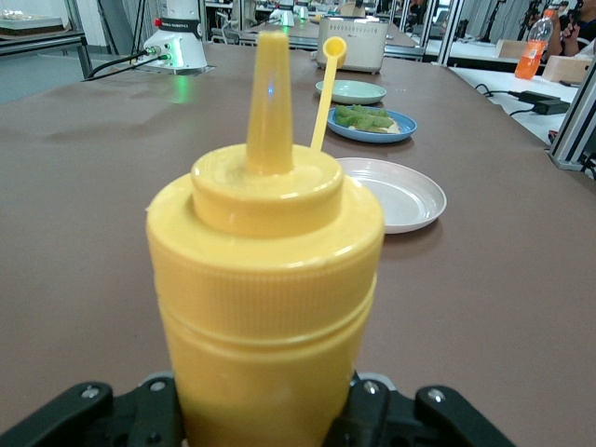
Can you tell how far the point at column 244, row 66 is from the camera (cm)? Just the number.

131.9

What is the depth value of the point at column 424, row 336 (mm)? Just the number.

309

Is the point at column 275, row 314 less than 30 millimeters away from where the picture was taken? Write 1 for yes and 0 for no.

0

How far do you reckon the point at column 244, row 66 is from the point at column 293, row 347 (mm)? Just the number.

1401

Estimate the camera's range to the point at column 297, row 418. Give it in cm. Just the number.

8.4

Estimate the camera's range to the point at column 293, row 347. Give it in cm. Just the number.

7.3

